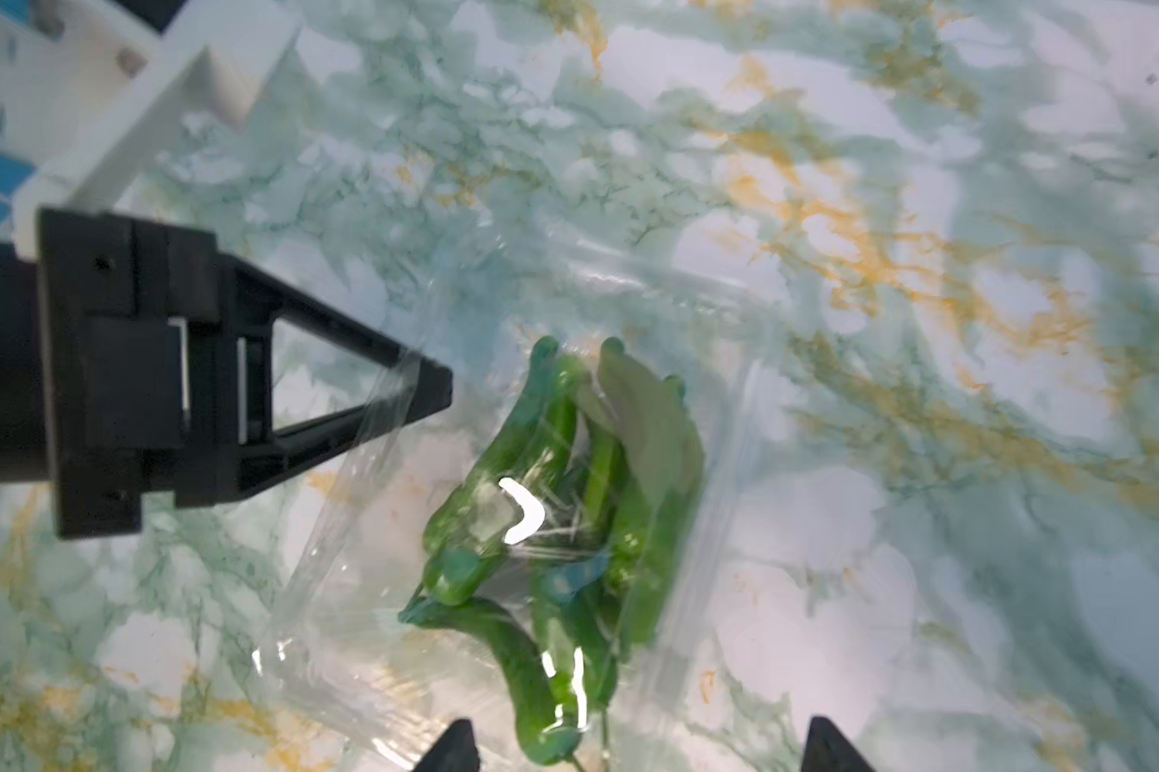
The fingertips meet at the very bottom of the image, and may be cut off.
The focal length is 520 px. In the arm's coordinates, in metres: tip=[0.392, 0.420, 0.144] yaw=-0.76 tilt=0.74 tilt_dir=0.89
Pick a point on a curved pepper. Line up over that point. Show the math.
Curved pepper: at (548, 734)
Where the gripper would land: (648, 669)
Gap right in the picture ≈ -0.031 m
Gap up in the picture ≈ -0.015 m
Picture right, in the arm's axes = (cos(yaw), sin(yaw)) = (cos(-0.76), sin(-0.76)) = (0.725, -0.689)
Picture up, in the arm's axes = (-sin(yaw), cos(yaw)) = (0.689, 0.725)
Move = gap right × picture right + gap up × picture up = -0.031 × (0.725, -0.689) + (-0.015) × (0.689, 0.725) = (-0.033, 0.010) m
Goal = tip + move = (0.392, 0.420) + (-0.033, 0.010) = (0.359, 0.430) m
Length of the move = √((-0.033)² + 0.010²) = 0.034 m
Lined up before the move (within 0.02 m)? 0.034 ≥ 0.02, so no
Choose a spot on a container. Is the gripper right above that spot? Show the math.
Container: at (378, 676)
Where the gripper would land: (648, 669)
Gap right in the picture ≈ -0.120 m
Gap up in the picture ≈ -0.006 m
Picture right, in the arm's axes = (cos(yaw), sin(yaw)) = (cos(-0.76), sin(-0.76)) = (0.725, -0.689)
Picture up, in the arm's axes = (-sin(yaw), cos(yaw)) = (0.689, 0.725)
Move = gap right × picture right + gap up × picture up = -0.120 × (0.725, -0.689) + (-0.006) × (0.689, 0.725) = (-0.091, 0.078) m
Goal = tip + move = (0.392, 0.420) + (-0.091, 0.078) = (0.301, 0.498) m
Length of the move = √((-0.091)² + 0.078²) = 0.120 m
Lined up (within 0.02 m)? 0.120 ≥ 0.02, so no
